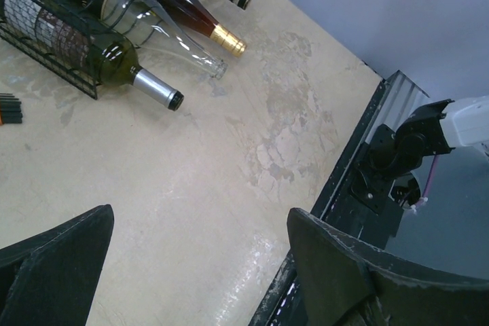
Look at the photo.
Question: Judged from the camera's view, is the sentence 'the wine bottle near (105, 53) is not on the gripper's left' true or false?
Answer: false

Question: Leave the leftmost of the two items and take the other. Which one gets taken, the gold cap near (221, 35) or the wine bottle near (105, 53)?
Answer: the gold cap

